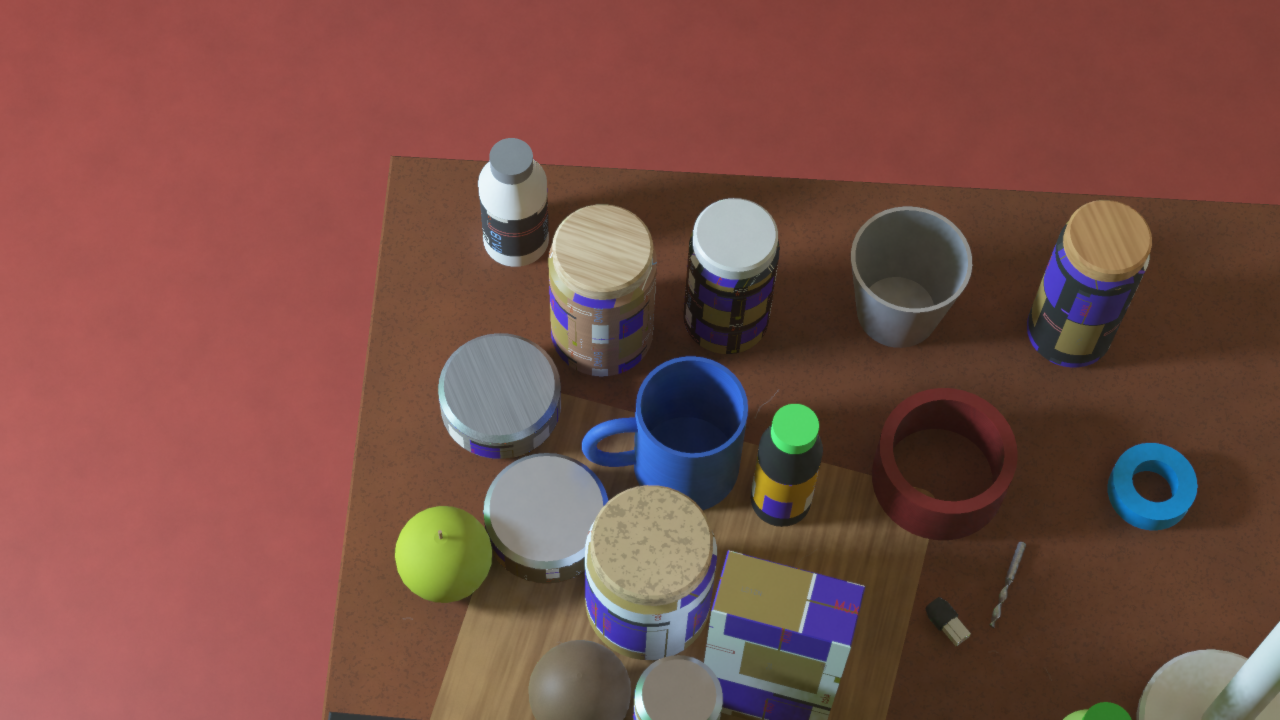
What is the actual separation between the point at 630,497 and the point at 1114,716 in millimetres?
327

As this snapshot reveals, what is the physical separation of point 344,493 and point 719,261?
93.2 cm

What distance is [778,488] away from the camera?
1438 mm

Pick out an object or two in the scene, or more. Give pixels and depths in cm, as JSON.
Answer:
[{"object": "plug", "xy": [947, 620], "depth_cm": 145.2}, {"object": "bottle", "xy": [787, 466], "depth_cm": 141.2}]

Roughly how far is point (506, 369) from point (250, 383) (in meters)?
0.890

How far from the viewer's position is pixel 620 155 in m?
2.472

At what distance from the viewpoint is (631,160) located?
2.469m

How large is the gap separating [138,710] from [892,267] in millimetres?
1001

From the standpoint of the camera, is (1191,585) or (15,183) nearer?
(1191,585)

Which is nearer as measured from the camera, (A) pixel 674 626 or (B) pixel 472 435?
(A) pixel 674 626

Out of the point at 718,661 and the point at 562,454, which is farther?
the point at 562,454

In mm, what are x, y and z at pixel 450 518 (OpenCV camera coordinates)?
(-125, 105, 1432)

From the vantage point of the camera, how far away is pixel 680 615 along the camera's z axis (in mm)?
1378

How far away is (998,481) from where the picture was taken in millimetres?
1461

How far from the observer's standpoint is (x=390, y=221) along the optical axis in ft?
5.243

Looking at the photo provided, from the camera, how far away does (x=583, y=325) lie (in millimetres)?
1473

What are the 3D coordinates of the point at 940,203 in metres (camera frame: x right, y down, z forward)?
(0.224, -0.117, 1.614)

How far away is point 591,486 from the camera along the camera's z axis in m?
1.467
